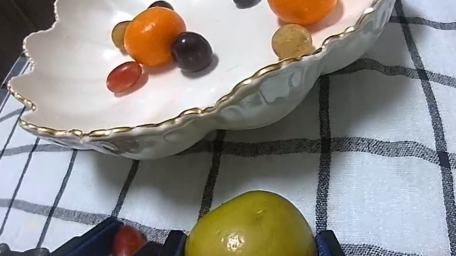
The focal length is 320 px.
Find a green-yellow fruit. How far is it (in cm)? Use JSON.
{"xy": [250, 253], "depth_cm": 9.4}
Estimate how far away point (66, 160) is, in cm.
21.0
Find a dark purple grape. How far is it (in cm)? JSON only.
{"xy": [193, 55], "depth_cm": 18.8}
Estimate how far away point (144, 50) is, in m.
0.199
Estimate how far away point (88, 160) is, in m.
0.202
